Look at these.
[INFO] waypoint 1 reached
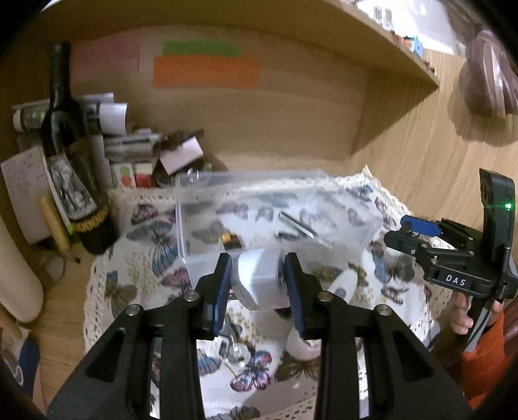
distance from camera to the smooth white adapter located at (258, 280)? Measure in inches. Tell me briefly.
I'd say 4.0 inches.

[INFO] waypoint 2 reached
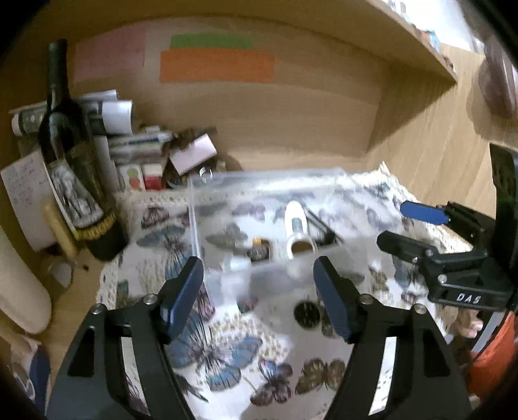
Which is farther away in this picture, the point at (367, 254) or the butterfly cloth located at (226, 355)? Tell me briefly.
The point at (367, 254) is deeper.

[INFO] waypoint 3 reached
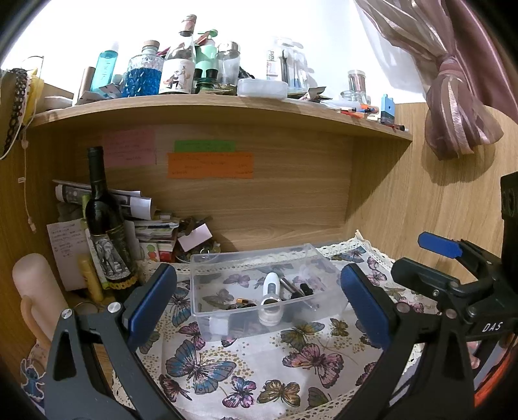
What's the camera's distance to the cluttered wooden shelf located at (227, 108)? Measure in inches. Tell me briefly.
I'd estimate 9.7 inches.

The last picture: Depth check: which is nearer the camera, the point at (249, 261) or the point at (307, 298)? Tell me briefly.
The point at (307, 298) is closer to the camera.

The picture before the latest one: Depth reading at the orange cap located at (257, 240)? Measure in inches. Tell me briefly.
About 10.3 inches from the camera.

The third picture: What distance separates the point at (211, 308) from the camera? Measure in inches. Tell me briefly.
Looks like 12.6 inches.

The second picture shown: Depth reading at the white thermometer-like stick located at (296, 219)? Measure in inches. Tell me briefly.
11.4 inches.

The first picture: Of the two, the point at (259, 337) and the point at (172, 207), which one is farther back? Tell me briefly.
The point at (172, 207) is the more distant one.

